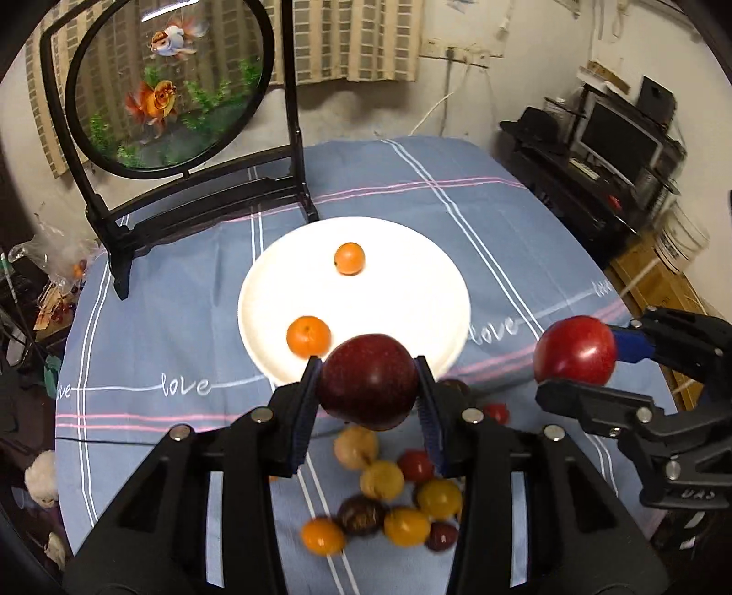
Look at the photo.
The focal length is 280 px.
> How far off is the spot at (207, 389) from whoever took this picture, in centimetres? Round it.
about 25 cm
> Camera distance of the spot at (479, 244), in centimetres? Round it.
about 39 cm
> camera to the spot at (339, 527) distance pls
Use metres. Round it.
about 0.17 m
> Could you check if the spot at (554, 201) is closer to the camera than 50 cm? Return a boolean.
false
